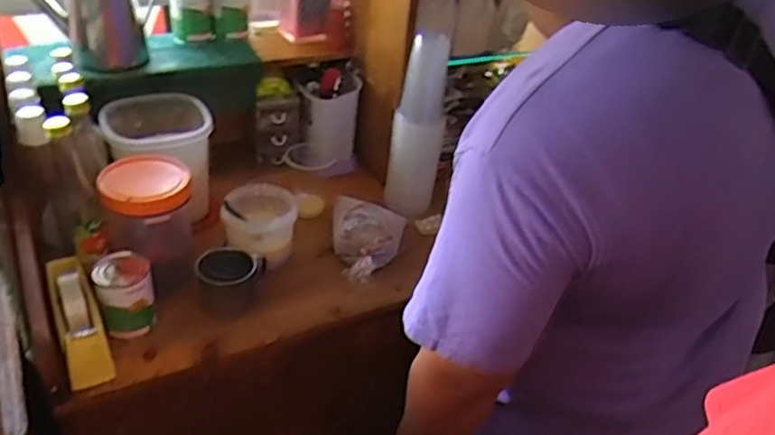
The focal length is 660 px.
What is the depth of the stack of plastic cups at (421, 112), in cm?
117.1
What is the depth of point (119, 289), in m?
0.88
